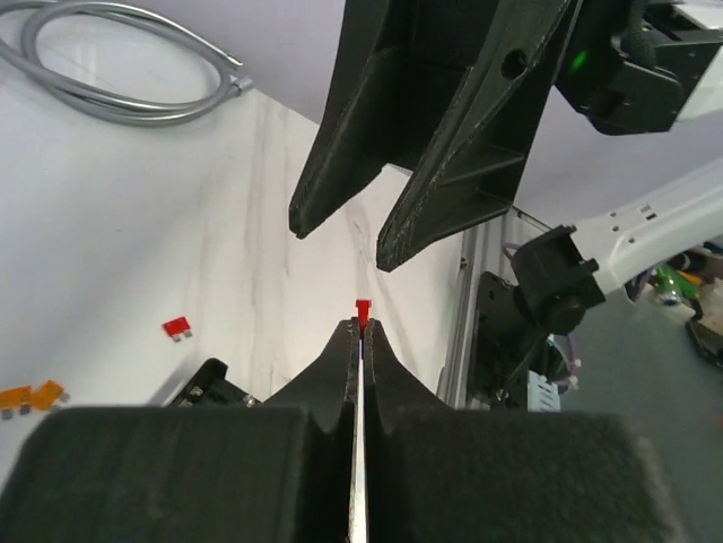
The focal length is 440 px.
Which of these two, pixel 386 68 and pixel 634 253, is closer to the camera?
pixel 386 68

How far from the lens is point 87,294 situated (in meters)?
0.357

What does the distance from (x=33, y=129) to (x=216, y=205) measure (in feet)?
0.625

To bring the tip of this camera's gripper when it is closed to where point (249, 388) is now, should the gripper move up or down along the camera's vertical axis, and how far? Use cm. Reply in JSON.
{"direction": "down", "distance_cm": 7.7}

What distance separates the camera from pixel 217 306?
0.401 m

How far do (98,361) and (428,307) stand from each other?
33.6 cm

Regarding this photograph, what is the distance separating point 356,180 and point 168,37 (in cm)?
61.0

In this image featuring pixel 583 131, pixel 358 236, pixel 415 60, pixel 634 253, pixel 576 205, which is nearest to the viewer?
pixel 415 60

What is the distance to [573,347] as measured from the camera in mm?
577

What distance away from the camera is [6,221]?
14.44 inches

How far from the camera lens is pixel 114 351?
0.338 metres

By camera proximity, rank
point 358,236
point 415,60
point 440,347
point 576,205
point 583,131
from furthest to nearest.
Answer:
1. point 576,205
2. point 583,131
3. point 358,236
4. point 440,347
5. point 415,60

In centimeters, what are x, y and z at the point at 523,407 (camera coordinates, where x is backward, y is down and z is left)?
(-46.0, 14.0, -17.0)

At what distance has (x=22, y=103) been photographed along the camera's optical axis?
45.4 centimetres

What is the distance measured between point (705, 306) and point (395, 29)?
84.8 centimetres

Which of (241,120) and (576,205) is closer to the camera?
(241,120)

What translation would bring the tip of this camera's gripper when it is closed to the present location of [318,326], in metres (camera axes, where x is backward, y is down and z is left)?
(-0.283, 0.034, 0.036)

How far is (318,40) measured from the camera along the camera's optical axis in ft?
2.156

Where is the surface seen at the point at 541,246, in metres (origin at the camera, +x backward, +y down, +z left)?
(-0.448, -0.028, -0.183)

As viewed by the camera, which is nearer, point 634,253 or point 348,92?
point 348,92

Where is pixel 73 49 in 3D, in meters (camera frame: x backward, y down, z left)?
(-0.542, -0.277, 0.356)

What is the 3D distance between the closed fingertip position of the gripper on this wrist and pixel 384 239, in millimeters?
33

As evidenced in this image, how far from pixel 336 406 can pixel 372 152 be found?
0.475ft

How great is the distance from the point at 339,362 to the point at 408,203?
7.1 centimetres

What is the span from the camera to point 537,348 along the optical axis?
1.639ft

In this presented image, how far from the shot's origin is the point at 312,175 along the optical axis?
0.166 meters

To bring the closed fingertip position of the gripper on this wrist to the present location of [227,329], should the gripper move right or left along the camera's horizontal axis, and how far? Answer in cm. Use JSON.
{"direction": "left", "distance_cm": 11.2}
